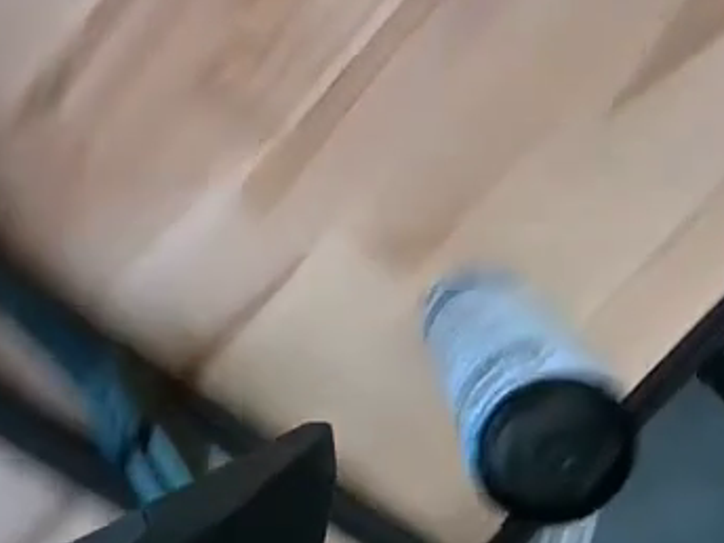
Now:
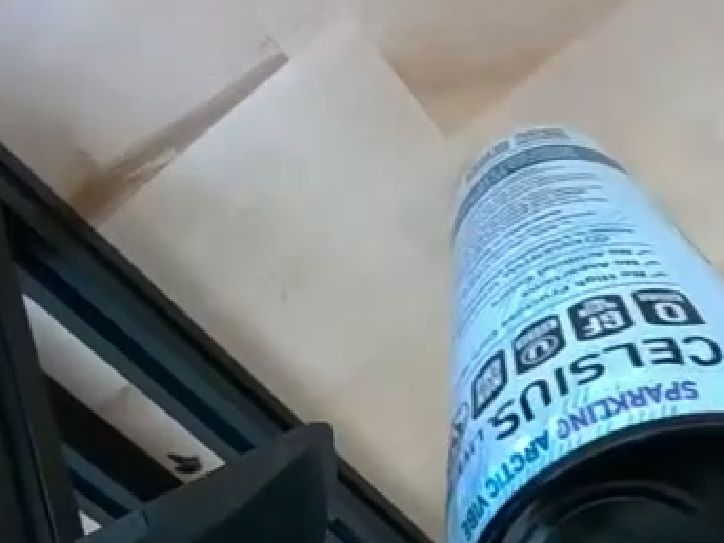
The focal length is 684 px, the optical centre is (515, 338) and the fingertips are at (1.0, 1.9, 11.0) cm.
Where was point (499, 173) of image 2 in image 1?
[442, 302]
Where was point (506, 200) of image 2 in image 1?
[451, 316]
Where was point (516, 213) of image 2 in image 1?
[458, 321]
